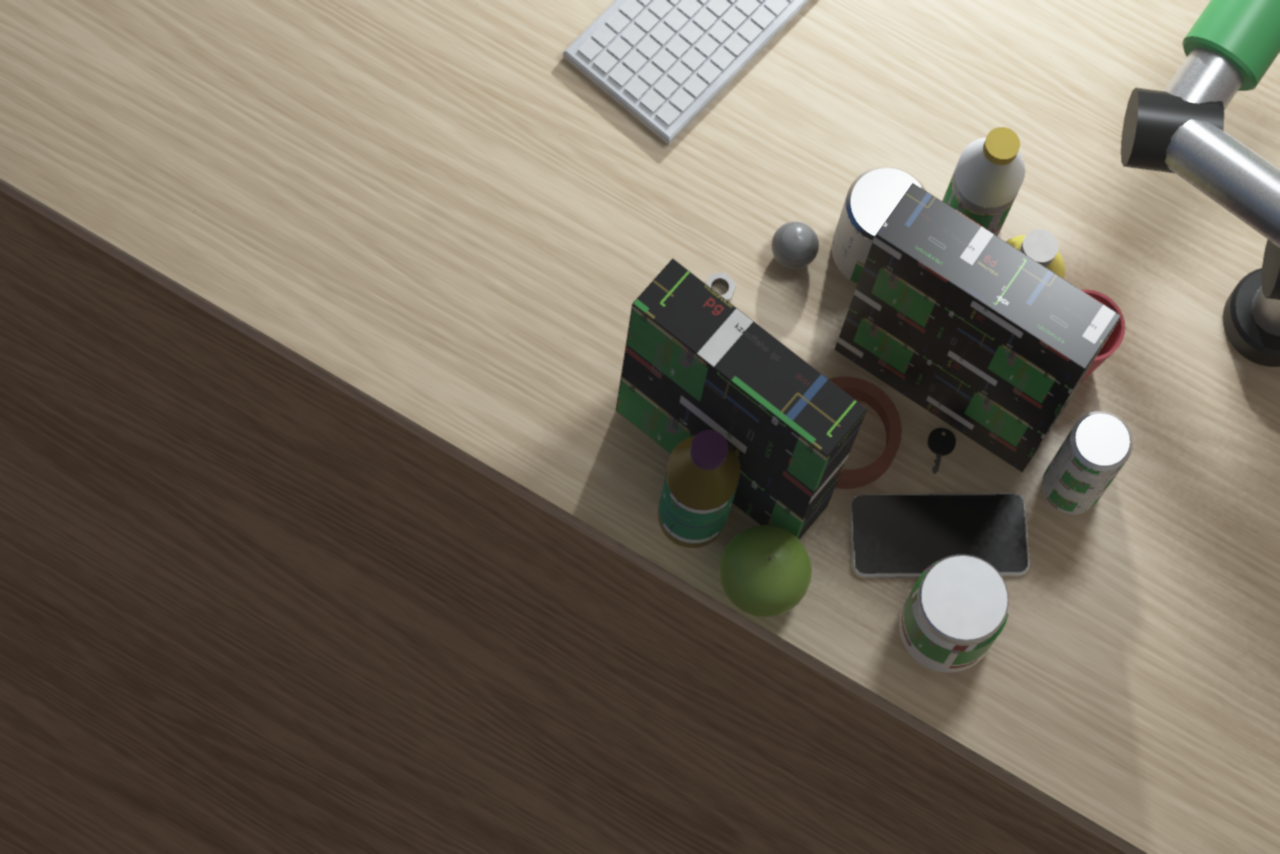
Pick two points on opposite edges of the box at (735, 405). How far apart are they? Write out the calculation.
Real size ~ 22.4 cm
Opposite edges: (629, 323), (836, 484)
Size in the image = sqrt((836 - 629)**2 + (484 - 323)**2) = 262 px
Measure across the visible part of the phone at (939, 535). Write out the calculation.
Real size ~ 15.5 cm
Opposite edges: (850, 535), (1027, 535)
Size in the image = 1027 - 850 = 177 px
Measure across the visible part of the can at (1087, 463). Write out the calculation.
Real size ~ 5.2 cm
Opposite edges: (1061, 445), (1112, 480)
Size in the image = sqrt((1112 - 1061)**2 + (480 - 445)**2) = 62 px
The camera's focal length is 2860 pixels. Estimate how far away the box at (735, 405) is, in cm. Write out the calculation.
Depth = focal length * real size / size in the image = 2860 * 22.4 / 262 = 244.5 cm
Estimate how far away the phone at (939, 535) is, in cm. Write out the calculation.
Depth = focal length * real size / size in the image = 2860 * 15.5 / 177 = 250.5 cm
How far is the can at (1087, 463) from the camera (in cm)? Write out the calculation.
Depth = focal length * real size / size in the image = 2860 * 5.2 / 62 = 239.9 cm
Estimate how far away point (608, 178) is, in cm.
259.3
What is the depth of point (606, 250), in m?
2.571
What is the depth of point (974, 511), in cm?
250.4
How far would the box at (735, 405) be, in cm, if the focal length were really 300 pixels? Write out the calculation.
Depth = focal length * real size / size in the image = 300 * 22.4 / 262 = 25.6 cm
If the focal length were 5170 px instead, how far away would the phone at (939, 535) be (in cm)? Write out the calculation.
Depth = focal length * real size / size in the image = 5170 * 15.5 / 177 = 452.7 cm
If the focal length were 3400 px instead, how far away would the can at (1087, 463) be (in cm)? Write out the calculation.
Depth = focal length * real size / size in the image = 3400 * 5.2 / 62 = 285.2 cm
